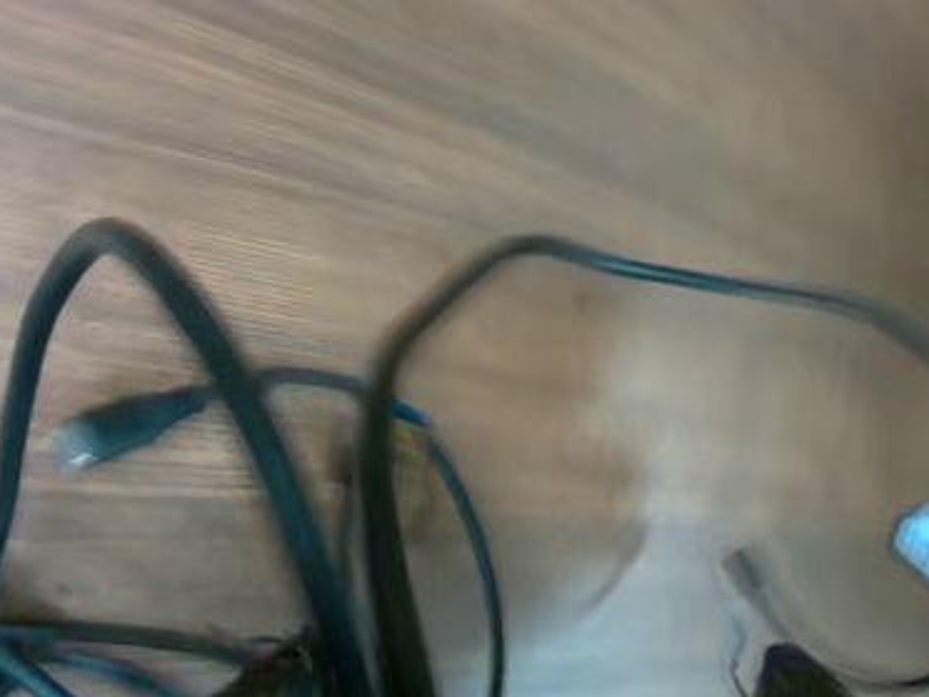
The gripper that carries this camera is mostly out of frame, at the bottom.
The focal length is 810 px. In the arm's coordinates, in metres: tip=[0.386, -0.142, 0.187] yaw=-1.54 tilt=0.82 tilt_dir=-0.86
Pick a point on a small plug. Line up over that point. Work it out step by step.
Small plug: pixel (121, 425)
Going straight down, the gripper lands at: (135, 508)
Gap right in the image ~ -0.005 m
Gap up in the image ~ 0.025 m
Image right, in the arm's axes = (cos(yaw), sin(yaw)) = (cos(-1.54), sin(-1.54)) = (0.031, -1.000)
Image up, in the arm's axes = (-sin(yaw), cos(yaw)) = (1.000, 0.031)
Move = gap right * image right + gap up * image up = -0.005 * (0.031, -1.000) + 0.025 * (1.000, 0.031) = (0.025, 0.006) m
Goal = tip + move = (0.386, -0.142) + (0.025, 0.006) = (0.411, -0.136) m
Length of the move = sqrt(0.025**2 + 0.006**2) = 0.026 m
Lined up already (within 0.02 m)? 0.026 >= 0.02, so no
